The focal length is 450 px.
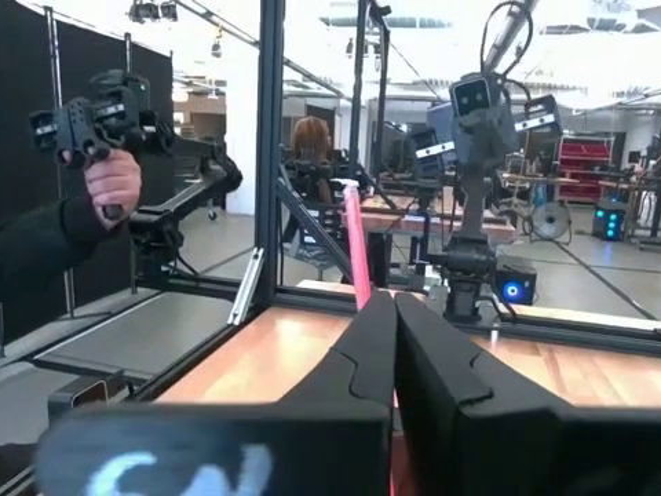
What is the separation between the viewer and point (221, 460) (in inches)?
1.36

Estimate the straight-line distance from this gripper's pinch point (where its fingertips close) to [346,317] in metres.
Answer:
0.77

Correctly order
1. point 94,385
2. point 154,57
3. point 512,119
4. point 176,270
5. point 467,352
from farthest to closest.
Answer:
1. point 154,57
2. point 176,270
3. point 512,119
4. point 94,385
5. point 467,352

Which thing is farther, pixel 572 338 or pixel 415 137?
pixel 572 338

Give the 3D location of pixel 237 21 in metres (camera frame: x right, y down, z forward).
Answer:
(-0.895, -2.193, 4.326)

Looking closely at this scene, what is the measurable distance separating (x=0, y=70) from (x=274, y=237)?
6.997 feet

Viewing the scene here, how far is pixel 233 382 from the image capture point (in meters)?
0.61

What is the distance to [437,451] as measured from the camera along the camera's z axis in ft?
0.23

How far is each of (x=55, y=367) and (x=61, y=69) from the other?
1596 millimetres

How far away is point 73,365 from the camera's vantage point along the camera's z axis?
7.581ft

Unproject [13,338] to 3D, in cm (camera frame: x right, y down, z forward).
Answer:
(-170.7, 48.6, 245.1)

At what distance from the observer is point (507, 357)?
714mm

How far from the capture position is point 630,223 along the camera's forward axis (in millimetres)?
4685

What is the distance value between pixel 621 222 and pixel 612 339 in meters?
4.79

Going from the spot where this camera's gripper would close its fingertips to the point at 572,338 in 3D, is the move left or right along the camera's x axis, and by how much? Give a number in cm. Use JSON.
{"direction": "right", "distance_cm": 41.8}

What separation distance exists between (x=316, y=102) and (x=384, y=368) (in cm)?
476.9

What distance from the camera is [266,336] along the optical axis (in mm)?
761

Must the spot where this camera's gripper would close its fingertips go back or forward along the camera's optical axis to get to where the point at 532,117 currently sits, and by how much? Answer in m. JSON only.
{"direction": "forward", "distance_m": 0.433}

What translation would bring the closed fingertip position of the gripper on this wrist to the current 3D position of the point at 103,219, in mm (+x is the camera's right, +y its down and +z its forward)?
(-312, -55, 486)

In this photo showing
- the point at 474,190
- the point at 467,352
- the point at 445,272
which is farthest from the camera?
the point at 445,272

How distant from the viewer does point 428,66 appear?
446.4 cm

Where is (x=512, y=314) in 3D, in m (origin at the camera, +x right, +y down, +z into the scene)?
(0.349, 0.128, 0.839)

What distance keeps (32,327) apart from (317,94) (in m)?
3.23

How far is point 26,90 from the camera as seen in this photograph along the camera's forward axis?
2.31 metres

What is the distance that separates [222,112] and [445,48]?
2.38m

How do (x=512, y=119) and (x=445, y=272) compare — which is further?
(x=445, y=272)

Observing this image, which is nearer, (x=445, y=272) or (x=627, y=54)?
(x=445, y=272)
